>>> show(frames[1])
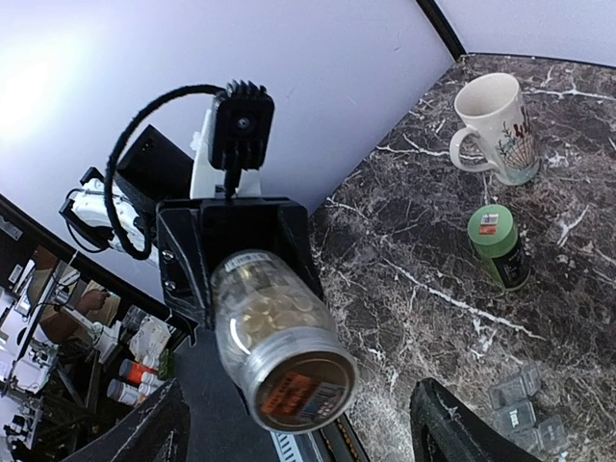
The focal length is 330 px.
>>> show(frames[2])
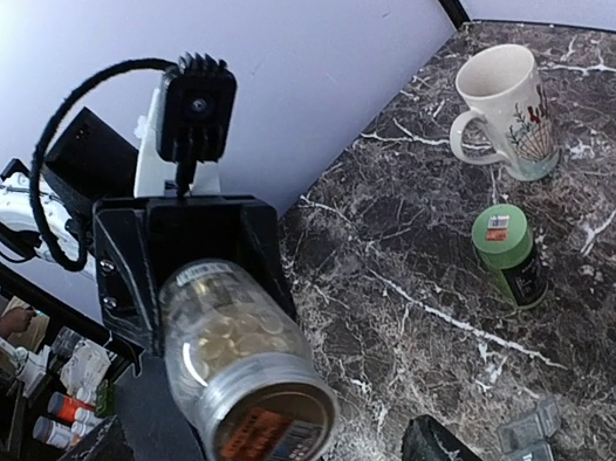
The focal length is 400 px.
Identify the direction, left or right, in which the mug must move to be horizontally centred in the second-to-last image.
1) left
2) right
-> 1
